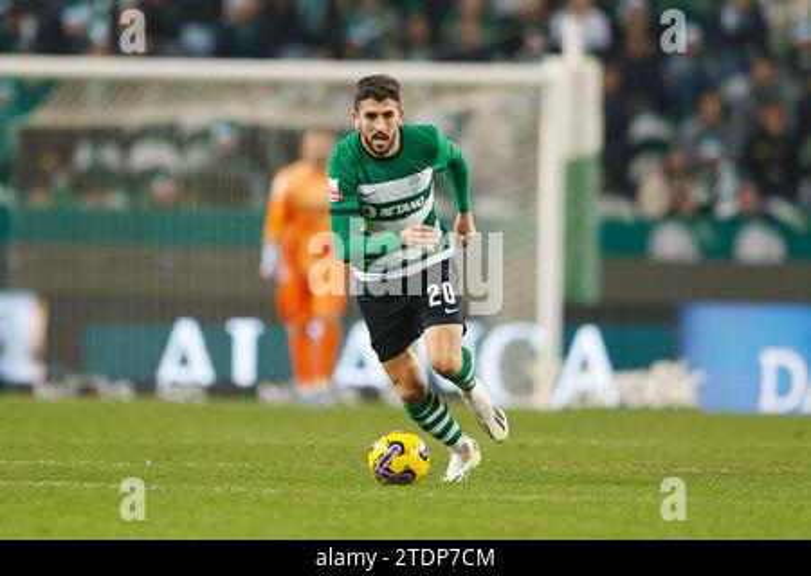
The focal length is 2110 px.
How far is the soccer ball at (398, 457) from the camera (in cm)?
1067.2
